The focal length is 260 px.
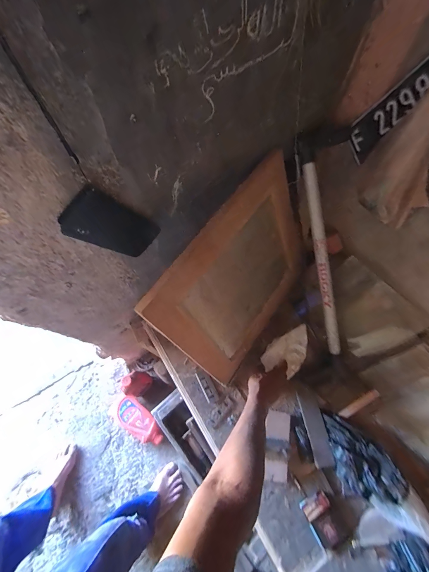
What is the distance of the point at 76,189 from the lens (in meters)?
0.374

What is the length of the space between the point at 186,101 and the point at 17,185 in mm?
249

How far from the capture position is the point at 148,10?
0.873 feet

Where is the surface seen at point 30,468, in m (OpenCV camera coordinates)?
(-0.737, 0.734, 1.046)

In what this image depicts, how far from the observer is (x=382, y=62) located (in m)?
0.426

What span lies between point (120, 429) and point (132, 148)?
3.627ft

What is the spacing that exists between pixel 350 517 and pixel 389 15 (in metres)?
0.960

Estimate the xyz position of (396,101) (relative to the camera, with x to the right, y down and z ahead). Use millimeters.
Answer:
(303, -307, 433)

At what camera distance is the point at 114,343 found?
875 mm

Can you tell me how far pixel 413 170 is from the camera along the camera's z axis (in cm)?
42.4

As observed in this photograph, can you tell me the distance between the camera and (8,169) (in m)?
0.311

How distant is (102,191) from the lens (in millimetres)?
397

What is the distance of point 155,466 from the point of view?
1.028 metres

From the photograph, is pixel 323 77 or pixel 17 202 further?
pixel 323 77

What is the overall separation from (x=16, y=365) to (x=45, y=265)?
1.043m

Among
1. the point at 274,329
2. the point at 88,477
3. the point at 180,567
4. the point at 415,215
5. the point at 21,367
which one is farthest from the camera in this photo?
the point at 21,367

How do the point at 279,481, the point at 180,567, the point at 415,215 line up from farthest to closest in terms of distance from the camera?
the point at 279,481
the point at 415,215
the point at 180,567

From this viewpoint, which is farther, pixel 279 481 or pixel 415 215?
pixel 279 481

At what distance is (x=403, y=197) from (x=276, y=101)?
276 millimetres

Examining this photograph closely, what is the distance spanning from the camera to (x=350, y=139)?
52.7 cm

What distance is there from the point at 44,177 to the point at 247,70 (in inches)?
12.53

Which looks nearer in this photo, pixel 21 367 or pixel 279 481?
pixel 279 481

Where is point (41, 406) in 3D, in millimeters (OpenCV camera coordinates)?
(-756, 525, 1136)
